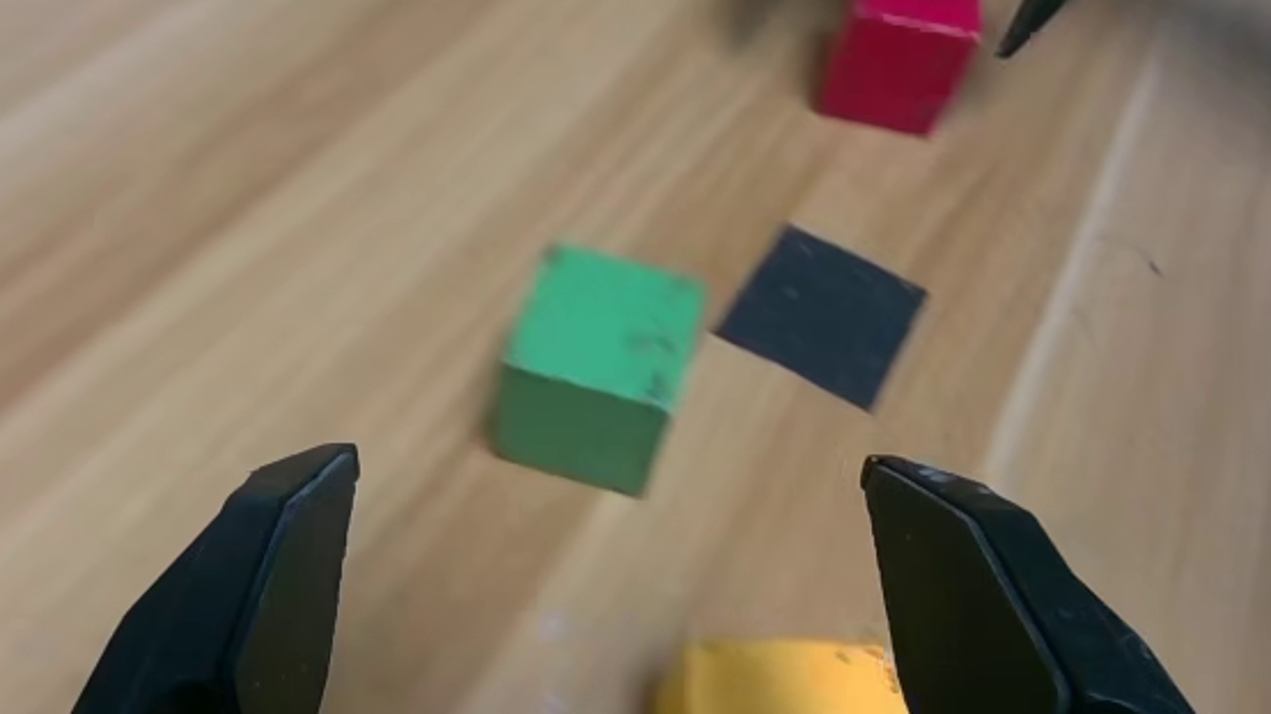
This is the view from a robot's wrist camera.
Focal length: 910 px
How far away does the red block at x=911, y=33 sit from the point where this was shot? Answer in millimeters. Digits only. 282
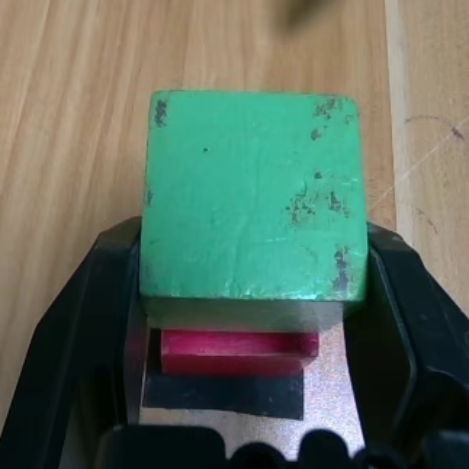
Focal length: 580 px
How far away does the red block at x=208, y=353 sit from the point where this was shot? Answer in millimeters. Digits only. 141
